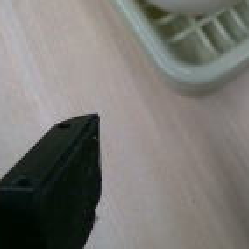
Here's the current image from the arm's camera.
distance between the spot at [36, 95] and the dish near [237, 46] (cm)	10.2
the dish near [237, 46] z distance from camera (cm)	14.8
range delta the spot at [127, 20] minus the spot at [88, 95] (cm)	-3.4
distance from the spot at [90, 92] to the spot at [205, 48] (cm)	6.1
